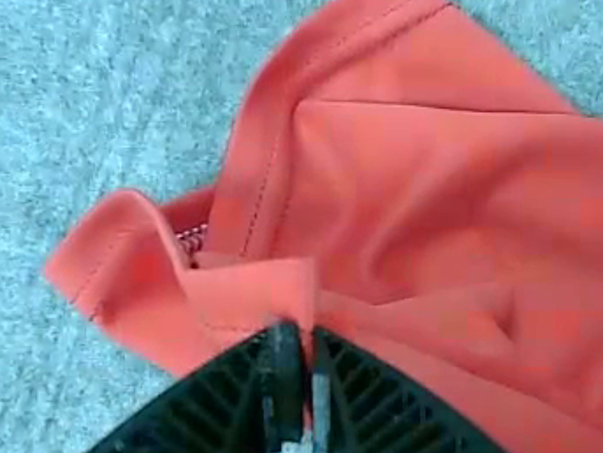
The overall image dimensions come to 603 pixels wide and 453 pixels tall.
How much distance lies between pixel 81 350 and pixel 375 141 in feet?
0.33

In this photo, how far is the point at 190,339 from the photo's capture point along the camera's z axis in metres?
0.20

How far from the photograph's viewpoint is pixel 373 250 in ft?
0.67

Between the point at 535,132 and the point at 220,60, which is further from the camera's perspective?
the point at 220,60

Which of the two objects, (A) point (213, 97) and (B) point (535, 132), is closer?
(B) point (535, 132)

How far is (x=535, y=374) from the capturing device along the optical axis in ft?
0.67

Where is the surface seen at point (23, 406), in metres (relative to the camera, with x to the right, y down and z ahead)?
(-0.078, 0.051, 0.229)

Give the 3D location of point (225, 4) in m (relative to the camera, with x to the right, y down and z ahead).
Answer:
(-0.021, -0.062, 0.224)

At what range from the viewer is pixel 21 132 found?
0.23m

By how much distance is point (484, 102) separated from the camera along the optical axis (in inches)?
8.10

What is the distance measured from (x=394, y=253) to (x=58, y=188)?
0.10 metres

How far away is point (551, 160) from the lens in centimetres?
19.8

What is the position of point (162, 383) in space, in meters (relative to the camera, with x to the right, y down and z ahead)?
(-0.039, 0.044, 0.228)

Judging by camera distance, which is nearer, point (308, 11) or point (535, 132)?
point (535, 132)

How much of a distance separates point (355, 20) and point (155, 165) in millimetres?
69

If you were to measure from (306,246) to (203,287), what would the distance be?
4.2cm

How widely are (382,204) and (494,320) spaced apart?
41 mm

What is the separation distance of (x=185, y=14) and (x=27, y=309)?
0.09 meters

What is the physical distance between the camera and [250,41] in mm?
225

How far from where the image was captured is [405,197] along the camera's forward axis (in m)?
0.20

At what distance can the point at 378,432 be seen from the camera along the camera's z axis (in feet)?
0.34
